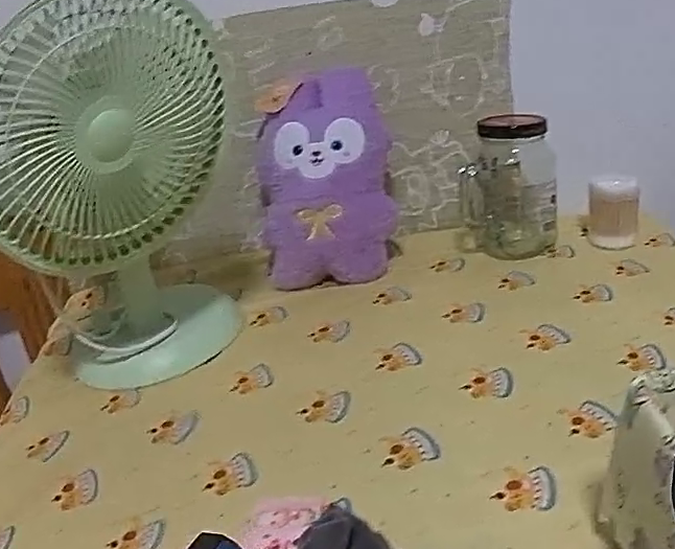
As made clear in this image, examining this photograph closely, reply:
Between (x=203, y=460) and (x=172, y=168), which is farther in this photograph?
(x=172, y=168)

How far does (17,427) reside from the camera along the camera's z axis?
50.8cm

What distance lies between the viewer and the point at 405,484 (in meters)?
0.364

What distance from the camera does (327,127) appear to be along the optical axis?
25.45 inches

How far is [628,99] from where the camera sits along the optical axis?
2.339ft

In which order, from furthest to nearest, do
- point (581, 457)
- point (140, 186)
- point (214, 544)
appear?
point (140, 186) > point (581, 457) > point (214, 544)

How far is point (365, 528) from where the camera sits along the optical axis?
0.274m

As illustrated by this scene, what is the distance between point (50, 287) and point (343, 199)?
37.8cm

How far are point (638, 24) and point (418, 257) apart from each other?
15.45 inches

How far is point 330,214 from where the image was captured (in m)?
0.634

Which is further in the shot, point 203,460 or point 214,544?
point 203,460

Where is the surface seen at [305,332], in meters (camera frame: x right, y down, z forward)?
(-0.029, 0.050, 0.575)

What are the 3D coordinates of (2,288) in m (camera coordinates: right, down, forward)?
(-0.420, 0.003, 0.721)

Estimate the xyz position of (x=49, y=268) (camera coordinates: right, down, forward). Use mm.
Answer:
(-222, -11, 458)

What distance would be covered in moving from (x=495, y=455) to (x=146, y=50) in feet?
1.210

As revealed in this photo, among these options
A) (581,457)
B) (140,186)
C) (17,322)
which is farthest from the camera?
(17,322)

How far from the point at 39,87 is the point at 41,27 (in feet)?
0.136

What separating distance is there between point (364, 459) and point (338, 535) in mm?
130

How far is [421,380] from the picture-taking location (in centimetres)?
46.8

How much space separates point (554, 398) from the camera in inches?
16.31

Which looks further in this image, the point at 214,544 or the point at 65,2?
the point at 65,2

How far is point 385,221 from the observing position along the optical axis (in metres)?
0.652

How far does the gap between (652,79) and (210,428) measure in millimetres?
640
